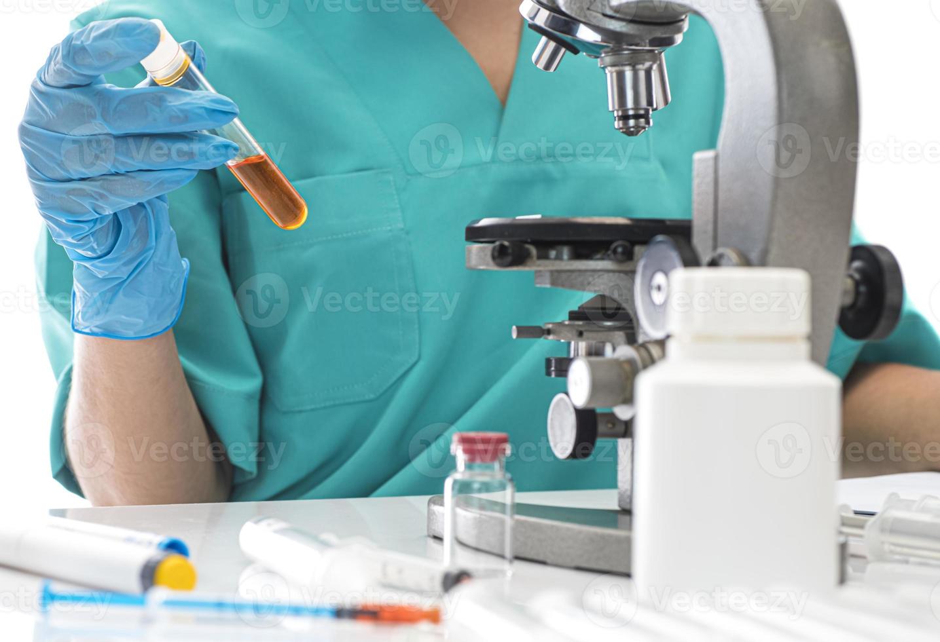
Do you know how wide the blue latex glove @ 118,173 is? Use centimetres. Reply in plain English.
Looks like 10.1 cm.
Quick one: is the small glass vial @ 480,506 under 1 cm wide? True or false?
False.
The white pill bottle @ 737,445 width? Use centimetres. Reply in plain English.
I'd estimate 6.2 cm.
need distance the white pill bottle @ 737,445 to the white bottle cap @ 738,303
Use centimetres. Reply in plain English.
Just about 4.3 cm.
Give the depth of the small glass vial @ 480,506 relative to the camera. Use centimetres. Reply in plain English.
64.0 cm.
